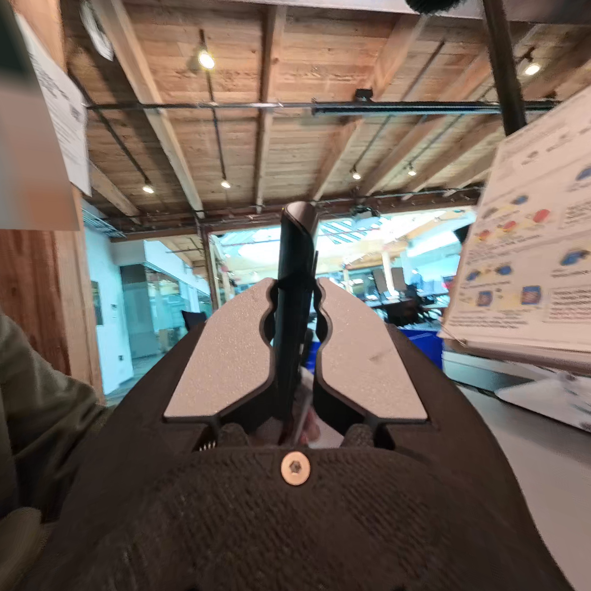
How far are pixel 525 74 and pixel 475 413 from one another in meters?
5.138

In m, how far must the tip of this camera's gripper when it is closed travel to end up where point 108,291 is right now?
5.812

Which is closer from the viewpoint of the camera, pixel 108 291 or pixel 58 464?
pixel 58 464

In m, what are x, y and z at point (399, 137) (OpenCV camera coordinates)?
(1.761, -2.666, 4.190)

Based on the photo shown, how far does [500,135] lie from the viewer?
14.974 ft

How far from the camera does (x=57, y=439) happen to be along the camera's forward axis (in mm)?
318

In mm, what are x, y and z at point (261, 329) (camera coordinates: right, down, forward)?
(-13, 13, 92)

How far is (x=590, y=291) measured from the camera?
0.908ft

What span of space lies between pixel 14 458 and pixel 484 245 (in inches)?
28.55

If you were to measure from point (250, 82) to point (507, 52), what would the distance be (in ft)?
9.458

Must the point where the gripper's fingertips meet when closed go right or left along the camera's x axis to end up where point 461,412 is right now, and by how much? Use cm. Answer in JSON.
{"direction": "right", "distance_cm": 4.3}

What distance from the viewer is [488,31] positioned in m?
0.704

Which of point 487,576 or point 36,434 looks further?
point 36,434

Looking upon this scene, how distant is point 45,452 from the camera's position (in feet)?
1.010

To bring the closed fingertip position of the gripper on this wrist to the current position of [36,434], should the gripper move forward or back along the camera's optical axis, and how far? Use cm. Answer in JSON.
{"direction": "forward", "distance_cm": 16.7}

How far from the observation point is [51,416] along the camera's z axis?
1.080ft

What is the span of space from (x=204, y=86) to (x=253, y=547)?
11.994 ft

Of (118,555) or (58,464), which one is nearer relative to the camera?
(118,555)

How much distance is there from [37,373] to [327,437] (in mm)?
424

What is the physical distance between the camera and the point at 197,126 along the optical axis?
323.2 centimetres

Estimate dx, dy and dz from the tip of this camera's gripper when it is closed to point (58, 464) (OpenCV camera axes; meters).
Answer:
(-0.293, 0.217, 0.162)

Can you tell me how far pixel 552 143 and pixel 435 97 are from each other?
13.866 feet

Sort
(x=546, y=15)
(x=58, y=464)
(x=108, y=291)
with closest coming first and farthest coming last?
(x=58, y=464), (x=546, y=15), (x=108, y=291)

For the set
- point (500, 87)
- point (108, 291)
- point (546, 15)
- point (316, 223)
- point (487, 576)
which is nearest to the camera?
point (487, 576)

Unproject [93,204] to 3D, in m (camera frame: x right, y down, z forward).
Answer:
(-3.608, -1.616, 4.420)

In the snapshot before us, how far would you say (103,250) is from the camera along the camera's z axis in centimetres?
474.9

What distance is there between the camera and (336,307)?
0.337 ft
